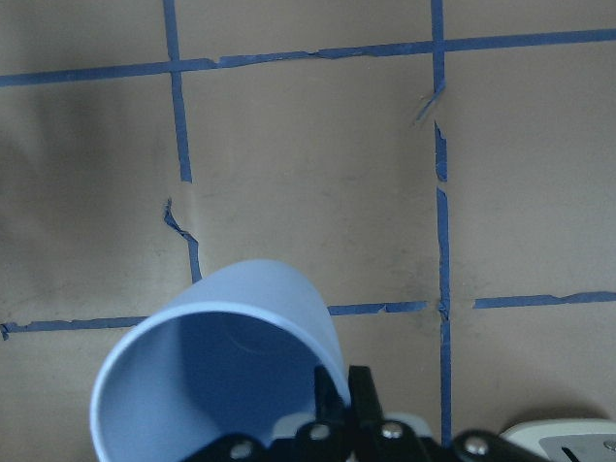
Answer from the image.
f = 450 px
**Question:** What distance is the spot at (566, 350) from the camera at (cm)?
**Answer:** 43.5 centimetres.

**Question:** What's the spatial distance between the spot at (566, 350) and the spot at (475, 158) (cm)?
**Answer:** 21.0 centimetres.

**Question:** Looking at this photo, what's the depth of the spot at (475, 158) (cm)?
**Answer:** 40.9 centimetres.

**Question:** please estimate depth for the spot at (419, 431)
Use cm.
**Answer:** 12.1 centimetres.

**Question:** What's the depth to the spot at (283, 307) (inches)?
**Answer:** 5.8 inches.

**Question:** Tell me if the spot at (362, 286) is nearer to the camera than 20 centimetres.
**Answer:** No.

